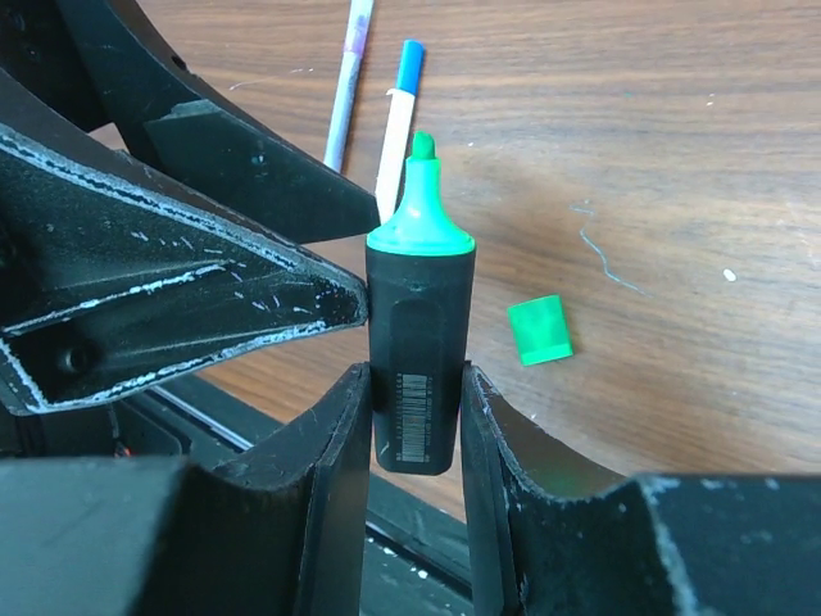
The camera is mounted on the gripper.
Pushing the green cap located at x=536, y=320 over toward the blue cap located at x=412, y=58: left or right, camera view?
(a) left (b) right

a

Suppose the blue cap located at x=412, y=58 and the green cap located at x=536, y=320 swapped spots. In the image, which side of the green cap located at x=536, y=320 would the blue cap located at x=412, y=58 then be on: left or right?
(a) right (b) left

a

